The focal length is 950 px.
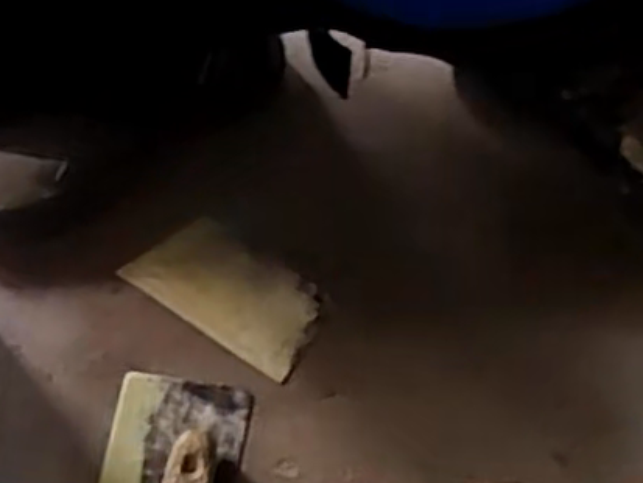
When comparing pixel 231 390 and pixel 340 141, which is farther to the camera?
pixel 340 141

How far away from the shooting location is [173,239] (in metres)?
0.714

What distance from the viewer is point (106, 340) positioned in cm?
68.3

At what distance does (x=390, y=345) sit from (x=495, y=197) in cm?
14.7

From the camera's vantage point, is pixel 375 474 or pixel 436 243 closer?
pixel 375 474

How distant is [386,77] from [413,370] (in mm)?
249

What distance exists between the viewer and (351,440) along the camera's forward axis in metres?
0.651

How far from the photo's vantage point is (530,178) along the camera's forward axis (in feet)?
2.404

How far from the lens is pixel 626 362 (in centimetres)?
68.2

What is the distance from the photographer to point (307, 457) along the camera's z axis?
648 millimetres

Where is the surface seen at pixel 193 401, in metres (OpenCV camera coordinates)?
(-0.088, 0.110, 0.661)

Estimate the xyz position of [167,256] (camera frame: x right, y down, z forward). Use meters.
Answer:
(-0.114, 0.011, 0.707)

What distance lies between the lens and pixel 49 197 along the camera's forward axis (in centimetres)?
68.8

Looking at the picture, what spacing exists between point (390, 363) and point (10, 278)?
0.933 ft

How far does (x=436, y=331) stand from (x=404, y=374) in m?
0.041

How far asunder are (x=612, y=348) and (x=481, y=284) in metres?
0.103

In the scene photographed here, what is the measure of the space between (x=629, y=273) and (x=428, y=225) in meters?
0.153

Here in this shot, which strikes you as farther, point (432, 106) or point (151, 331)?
point (432, 106)

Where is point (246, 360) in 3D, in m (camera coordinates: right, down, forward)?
(-0.053, 0.084, 0.676)

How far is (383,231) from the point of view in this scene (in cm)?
72.6

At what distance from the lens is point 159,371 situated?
0.672 m
